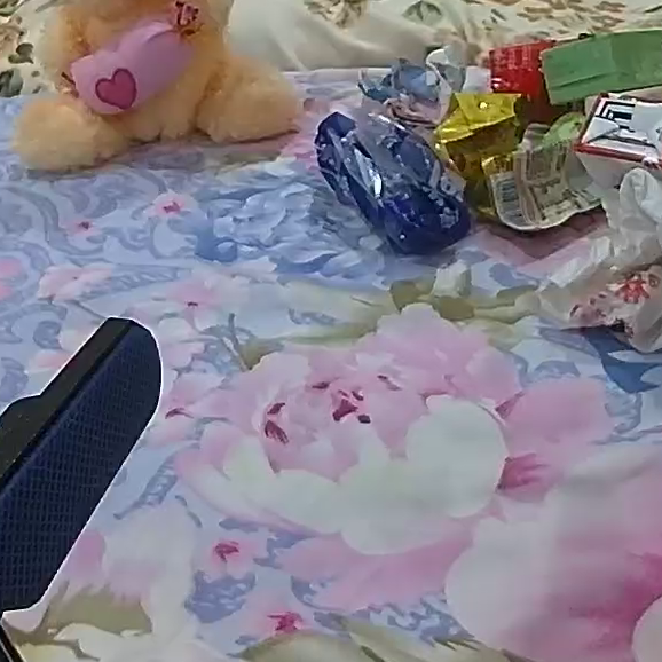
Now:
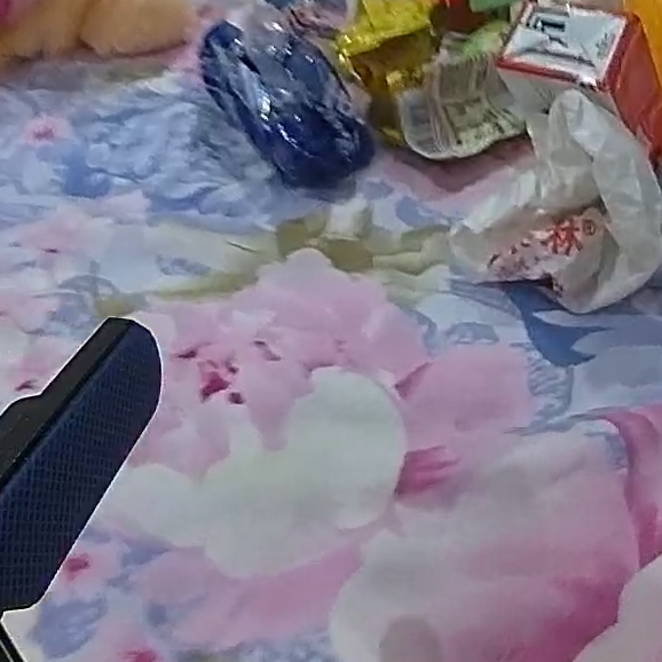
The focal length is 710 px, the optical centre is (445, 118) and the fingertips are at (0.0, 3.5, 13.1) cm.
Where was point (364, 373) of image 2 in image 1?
[470, 400]
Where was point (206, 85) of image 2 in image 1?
[321, 168]
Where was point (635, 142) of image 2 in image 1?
out of view
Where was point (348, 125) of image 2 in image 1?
[450, 202]
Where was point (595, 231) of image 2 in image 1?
[659, 284]
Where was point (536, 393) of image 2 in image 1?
[612, 414]
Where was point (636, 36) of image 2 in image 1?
out of view
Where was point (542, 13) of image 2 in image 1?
[612, 105]
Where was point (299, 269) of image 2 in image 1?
[412, 320]
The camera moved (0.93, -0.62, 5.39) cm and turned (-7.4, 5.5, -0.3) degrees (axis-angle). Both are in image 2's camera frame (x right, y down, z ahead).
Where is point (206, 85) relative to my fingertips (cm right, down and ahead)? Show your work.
In image 1: (321, 168)
Lens distortion: too large to triangulate
Depth: about 33.1 cm
Right of the camera: about -11.6 cm
Down from the camera: about -1.6 cm
From the fingertips = (right, down, depth) - fingertips = (-11.6, -1.6, 33.1) - (0.0, 3.5, 13.1) = (-11.6, -5.1, 20.0) cm
Between the fingers? no
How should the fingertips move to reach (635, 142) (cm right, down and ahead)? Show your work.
In image 1: out of view, so can't triangulate
Depth: about 22.8 cm
Right of the camera = (x - centre x) * depth / focal length = (635 - 445) * 22.8 / 710 = 6.1 cm
Down from the camera = (y - centre y) * depth / focal length = (142 - 118) * 22.8 / 710 = 0.8 cm
From the fingertips = (right, down, depth) - fingertips = (6.1, 0.8, 22.8) - (0.0, 3.5, 13.1) = (6.1, -2.7, 9.7) cm
Between the fingers? no
